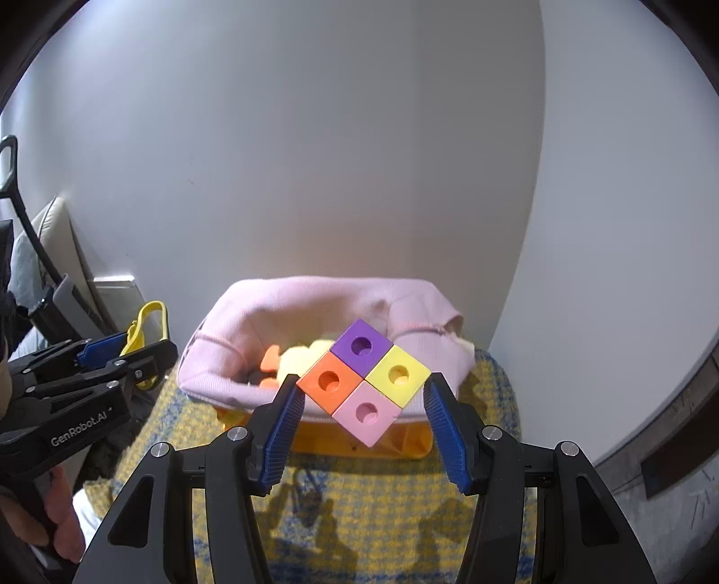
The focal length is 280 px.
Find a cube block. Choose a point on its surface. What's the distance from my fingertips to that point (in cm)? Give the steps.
Where the fingertips would meet: at (367, 384), depth ≈ 12.9 cm
Cube block: at (365, 412), depth ≈ 10.4 cm
Ahead = object depth - fingertip depth = 10.4 - 12.9 = -2.5 cm
Right of the fingertips ≈ -0.1 cm
Down from the fingertips ≈ 0.5 cm
Distance = sqrt(ahead^2 + right^2 + down^2) = sqrt((-2.5)^2 + (-0.1)^2 + 0.5^2) = 2.6 cm
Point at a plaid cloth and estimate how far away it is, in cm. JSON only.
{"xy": [338, 519], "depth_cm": 25.9}
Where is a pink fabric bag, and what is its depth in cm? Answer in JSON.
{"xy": [286, 313], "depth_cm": 36.9}
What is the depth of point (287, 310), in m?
0.37
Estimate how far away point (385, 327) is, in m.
0.36
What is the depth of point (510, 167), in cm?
31.6
